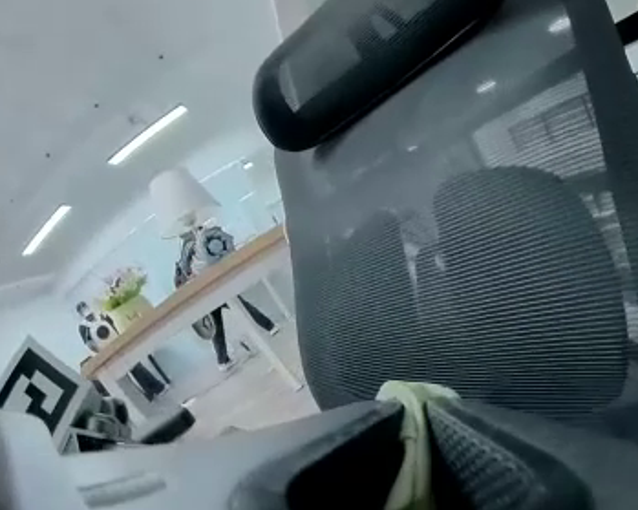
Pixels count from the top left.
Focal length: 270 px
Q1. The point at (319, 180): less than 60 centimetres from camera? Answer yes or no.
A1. Yes

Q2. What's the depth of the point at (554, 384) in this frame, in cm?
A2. 14.7 centimetres

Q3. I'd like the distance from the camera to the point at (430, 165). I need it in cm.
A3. 25.0 centimetres

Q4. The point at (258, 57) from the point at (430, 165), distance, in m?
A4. 4.345 metres

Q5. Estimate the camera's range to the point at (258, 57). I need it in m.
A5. 3.555 metres

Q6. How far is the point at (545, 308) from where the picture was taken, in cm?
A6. 15.7 centimetres

